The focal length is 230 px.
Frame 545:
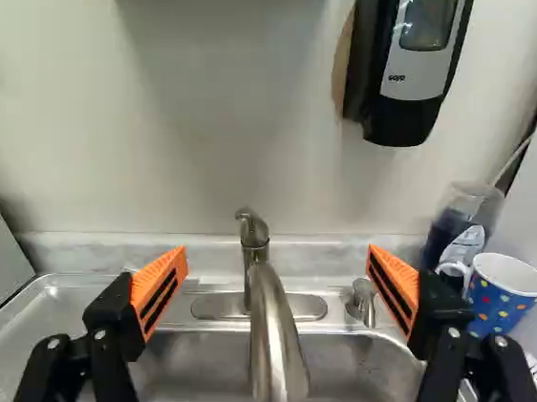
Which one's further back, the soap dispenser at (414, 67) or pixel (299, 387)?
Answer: soap dispenser at (414, 67)
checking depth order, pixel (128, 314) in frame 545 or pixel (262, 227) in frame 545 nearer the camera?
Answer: pixel (128, 314) in frame 545
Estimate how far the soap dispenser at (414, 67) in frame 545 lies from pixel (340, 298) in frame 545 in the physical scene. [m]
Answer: 0.404
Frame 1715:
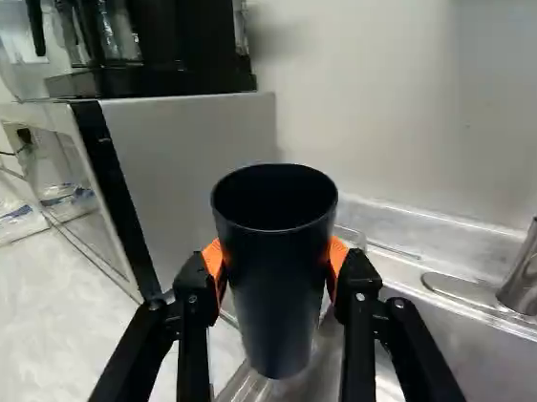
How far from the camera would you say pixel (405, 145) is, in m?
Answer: 0.443
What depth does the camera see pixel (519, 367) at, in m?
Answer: 0.313
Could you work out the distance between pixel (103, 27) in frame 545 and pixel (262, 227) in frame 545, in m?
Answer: 0.381
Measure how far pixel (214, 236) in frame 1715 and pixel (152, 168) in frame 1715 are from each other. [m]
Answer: 0.180
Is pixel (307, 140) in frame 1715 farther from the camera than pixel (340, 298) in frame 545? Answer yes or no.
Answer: yes
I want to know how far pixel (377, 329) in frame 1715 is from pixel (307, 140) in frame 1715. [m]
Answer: 0.497
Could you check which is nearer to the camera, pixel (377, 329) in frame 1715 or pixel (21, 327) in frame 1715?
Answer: pixel (377, 329) in frame 1715
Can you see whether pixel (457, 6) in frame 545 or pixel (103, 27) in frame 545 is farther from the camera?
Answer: pixel (103, 27) in frame 545
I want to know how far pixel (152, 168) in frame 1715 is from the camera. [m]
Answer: 0.311
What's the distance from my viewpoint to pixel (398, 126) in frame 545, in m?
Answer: 0.292
